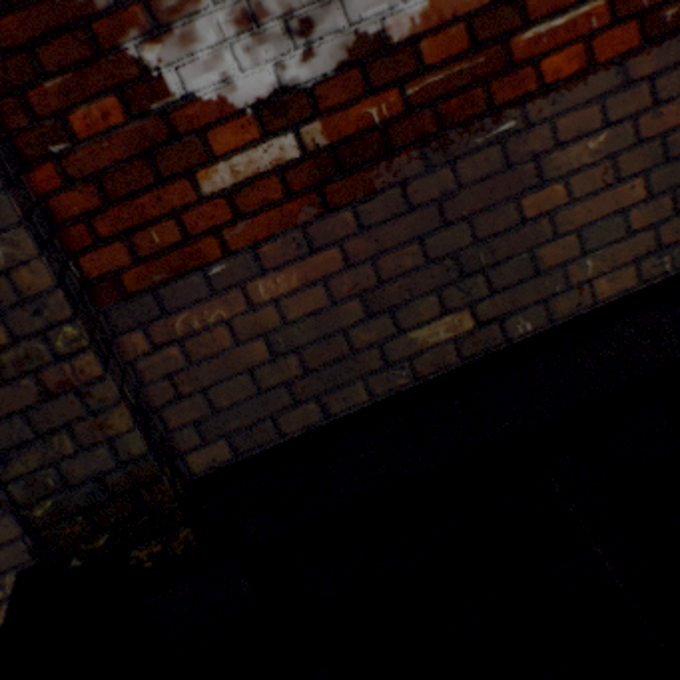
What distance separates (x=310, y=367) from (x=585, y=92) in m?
1.15

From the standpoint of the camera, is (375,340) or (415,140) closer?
(415,140)

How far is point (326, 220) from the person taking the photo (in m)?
1.83

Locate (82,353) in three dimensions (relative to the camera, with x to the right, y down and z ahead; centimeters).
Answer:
(-68, 3, 163)

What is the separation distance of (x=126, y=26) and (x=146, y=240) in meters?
0.58

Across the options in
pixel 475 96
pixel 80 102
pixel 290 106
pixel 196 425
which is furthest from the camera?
pixel 196 425

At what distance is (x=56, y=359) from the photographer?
162 cm

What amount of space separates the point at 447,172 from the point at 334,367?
0.69m

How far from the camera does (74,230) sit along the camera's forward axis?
1657mm

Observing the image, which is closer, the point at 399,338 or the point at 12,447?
the point at 12,447

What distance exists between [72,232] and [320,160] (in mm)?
717

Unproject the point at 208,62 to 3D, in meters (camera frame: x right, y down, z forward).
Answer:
(-0.34, -0.72, 1.54)

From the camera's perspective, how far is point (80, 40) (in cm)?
144

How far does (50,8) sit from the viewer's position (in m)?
1.39

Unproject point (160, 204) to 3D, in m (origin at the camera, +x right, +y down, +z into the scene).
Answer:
(-0.50, -0.38, 1.68)

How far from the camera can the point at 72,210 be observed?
1.63 metres

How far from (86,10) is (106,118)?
0.27m

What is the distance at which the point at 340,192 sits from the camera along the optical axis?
1797 millimetres

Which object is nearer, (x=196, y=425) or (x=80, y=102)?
(x=80, y=102)

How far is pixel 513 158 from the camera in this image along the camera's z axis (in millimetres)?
1882

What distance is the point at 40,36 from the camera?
141cm

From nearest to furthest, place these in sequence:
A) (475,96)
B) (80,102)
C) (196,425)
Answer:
1. (80,102)
2. (475,96)
3. (196,425)

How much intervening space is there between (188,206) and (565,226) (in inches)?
45.3
